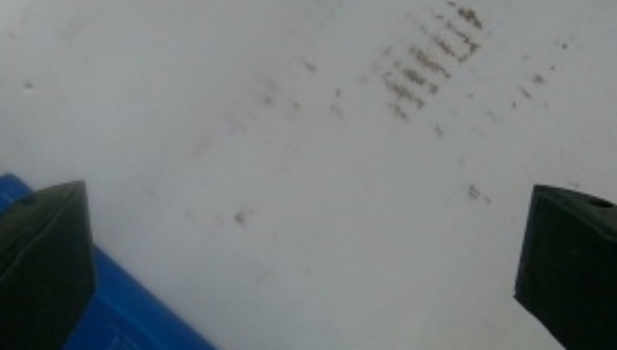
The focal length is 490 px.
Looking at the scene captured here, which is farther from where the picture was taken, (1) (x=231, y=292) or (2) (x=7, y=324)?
(1) (x=231, y=292)

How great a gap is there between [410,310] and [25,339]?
28.5 centimetres

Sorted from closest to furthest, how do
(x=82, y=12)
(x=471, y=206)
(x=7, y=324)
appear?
1. (x=7, y=324)
2. (x=82, y=12)
3. (x=471, y=206)

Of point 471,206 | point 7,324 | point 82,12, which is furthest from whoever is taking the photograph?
point 471,206

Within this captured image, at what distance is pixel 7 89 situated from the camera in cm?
28.8

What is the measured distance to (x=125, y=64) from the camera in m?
0.288

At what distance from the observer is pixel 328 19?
28.7cm

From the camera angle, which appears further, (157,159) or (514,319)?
(514,319)

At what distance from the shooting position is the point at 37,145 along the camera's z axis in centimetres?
29.5

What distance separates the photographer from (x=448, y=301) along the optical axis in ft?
1.066

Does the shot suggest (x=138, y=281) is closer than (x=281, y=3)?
No

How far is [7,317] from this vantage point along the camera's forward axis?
0.210ft

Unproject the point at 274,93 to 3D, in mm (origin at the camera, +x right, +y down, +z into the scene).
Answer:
(-21, -49, 295)

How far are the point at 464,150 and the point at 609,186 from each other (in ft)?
0.292

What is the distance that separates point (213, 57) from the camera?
0.948 ft

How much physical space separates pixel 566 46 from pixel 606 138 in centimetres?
6.1

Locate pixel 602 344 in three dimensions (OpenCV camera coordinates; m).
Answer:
(0.045, 0.026, 0.082)

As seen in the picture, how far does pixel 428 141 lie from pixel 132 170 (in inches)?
7.22

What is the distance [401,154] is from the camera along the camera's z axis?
0.305 metres

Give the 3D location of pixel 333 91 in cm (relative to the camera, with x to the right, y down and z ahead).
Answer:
(1.4, -5.0, 29.6)

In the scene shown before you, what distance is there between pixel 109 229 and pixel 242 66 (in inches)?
5.34

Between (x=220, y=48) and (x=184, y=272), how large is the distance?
14.5 cm

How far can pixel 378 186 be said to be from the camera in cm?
30.8
